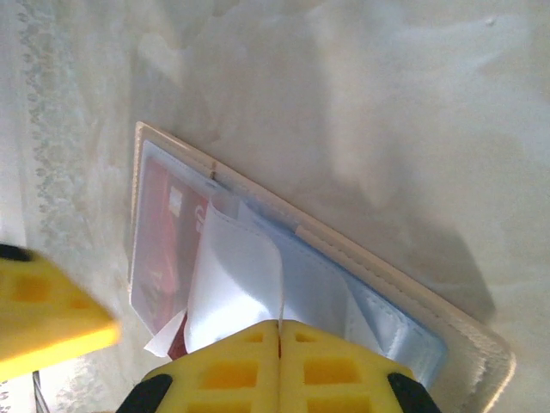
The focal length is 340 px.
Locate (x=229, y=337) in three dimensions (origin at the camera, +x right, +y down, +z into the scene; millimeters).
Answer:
(-11, 30, 80)

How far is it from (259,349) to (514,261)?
54 millimetres

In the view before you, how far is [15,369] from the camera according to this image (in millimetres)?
112

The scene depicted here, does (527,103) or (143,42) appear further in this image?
(143,42)

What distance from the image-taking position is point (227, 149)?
12.5 cm

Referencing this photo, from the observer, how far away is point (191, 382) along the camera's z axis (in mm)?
61

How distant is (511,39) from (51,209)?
396mm

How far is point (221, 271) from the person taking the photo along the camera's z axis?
0.353 feet

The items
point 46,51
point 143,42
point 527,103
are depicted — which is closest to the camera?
point 527,103

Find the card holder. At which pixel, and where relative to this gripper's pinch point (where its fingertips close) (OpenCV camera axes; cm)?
(395, 294), offset (2.8, -1.5, -1.3)

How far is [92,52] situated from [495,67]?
23.4cm

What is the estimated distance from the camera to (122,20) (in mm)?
179

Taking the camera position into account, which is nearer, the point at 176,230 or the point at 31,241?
the point at 176,230

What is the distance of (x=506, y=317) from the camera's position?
0.066m

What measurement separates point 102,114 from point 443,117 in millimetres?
208

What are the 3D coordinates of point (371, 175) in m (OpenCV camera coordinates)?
(0.024, -0.009, 0.084)

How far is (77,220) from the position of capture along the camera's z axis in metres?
0.278

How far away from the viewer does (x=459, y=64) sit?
6.8 cm
